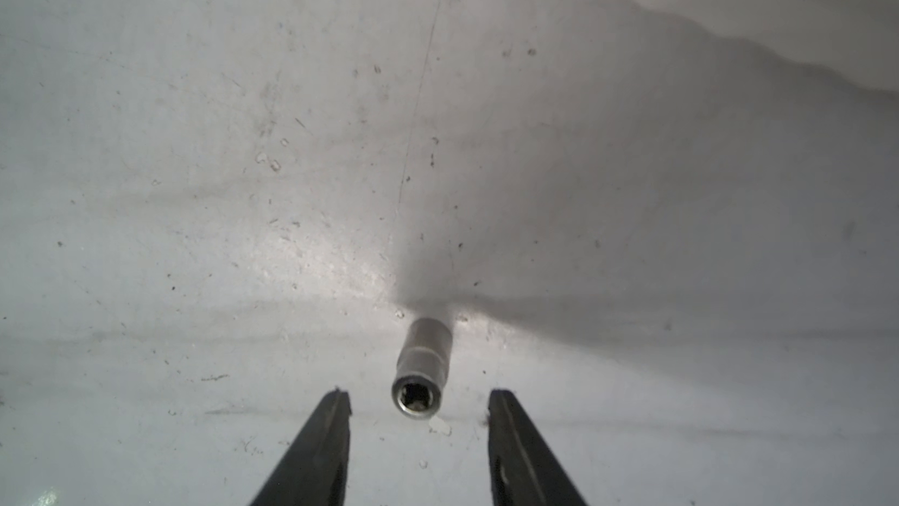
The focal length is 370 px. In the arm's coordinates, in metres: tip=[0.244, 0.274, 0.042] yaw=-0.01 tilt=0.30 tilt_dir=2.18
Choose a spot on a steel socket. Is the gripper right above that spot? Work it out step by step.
Steel socket: pixel (422, 374)
Spot straight below the gripper: (425, 395)
Offset right in the picture ≈ -0.001 m
Offset up in the picture ≈ 0.006 m
Picture right, in the arm's axes = (cos(yaw), sin(yaw)) = (cos(-0.01), sin(-0.01)) = (1.000, -0.010)
Picture up, in the arm's axes = (-sin(yaw), cos(yaw)) = (0.010, 1.000)
Move = offset right × picture right + offset up × picture up = -0.001 × (1.000, -0.010) + 0.006 × (0.010, 1.000) = (-0.001, 0.006) m
Target = tip + move = (0.244, 0.274) + (-0.001, 0.006) = (0.243, 0.280) m
Length of the move = √((-0.001)² + 0.006²) = 0.006 m
Lined up (within 0.02 m)? 0.006 < 0.02, so yes
